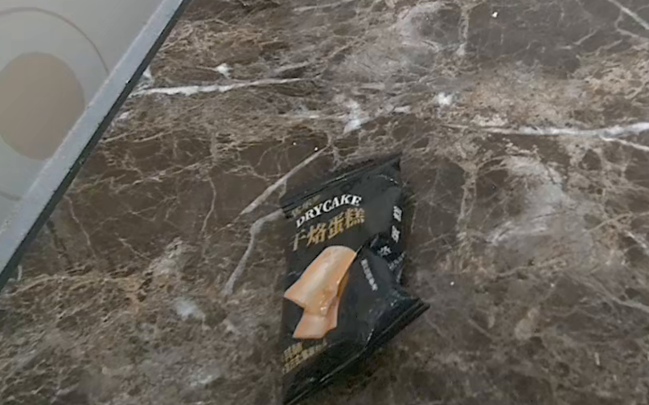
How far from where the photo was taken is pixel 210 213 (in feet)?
0.821

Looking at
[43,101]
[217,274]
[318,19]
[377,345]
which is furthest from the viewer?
[43,101]

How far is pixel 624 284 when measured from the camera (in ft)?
0.566

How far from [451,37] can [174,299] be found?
16.7cm

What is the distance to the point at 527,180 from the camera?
206 mm

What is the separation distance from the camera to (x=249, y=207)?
0.805 feet

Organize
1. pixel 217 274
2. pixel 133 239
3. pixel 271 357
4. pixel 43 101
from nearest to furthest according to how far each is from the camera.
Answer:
pixel 271 357
pixel 217 274
pixel 133 239
pixel 43 101

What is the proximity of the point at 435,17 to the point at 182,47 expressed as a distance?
0.473 feet

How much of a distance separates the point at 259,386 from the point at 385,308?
55 mm

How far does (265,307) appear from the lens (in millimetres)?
216

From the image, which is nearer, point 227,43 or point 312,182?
point 312,182

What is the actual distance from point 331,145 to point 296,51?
0.070 meters

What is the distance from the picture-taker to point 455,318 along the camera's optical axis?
18.8cm

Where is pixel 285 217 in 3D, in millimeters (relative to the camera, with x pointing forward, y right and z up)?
(236, -13, -5)

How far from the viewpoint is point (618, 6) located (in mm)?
241

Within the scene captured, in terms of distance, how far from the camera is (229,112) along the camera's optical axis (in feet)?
0.931

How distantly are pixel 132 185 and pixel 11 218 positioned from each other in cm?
11.3

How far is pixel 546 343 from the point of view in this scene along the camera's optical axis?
172mm

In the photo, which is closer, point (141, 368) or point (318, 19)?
point (141, 368)

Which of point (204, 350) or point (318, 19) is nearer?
point (204, 350)

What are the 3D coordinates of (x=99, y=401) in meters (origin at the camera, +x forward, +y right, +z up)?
(0.219, -0.073, -0.062)

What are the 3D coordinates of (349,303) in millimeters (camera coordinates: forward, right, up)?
(180, 10, -29)

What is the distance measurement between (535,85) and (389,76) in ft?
0.236
